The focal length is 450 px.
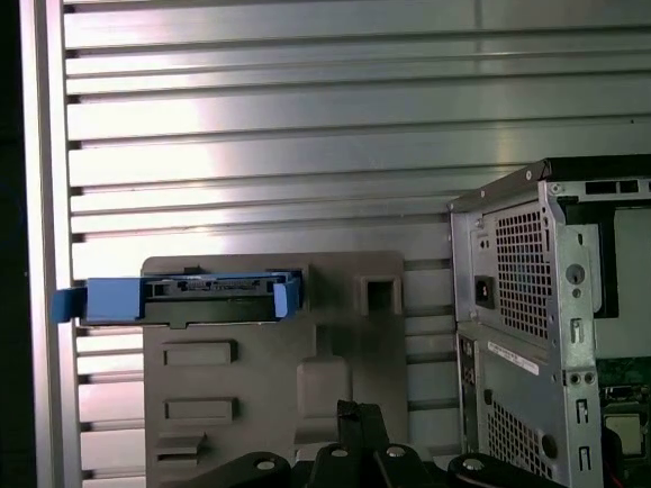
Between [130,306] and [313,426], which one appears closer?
[130,306]

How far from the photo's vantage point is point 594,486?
0.20 metres

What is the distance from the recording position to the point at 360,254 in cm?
37.4

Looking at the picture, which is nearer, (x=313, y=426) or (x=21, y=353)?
(x=313, y=426)

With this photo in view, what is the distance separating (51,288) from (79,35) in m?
0.22

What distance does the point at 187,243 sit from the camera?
37.9 cm

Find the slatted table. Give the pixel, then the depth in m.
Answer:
[312,118], 0.384 m

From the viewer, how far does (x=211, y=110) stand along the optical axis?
0.38m

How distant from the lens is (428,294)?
379mm

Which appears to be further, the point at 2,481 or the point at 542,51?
the point at 2,481

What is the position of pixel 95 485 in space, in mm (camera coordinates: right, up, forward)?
(-193, -202, 370)

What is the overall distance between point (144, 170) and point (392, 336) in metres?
0.25

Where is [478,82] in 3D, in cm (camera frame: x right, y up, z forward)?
(13.4, 14.1, 38.6)

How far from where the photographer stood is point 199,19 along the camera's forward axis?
386 mm

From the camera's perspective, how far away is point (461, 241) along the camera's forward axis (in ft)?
1.21

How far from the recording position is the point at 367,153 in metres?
0.38

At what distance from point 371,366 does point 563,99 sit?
0.29m

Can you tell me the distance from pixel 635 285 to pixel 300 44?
1.022ft
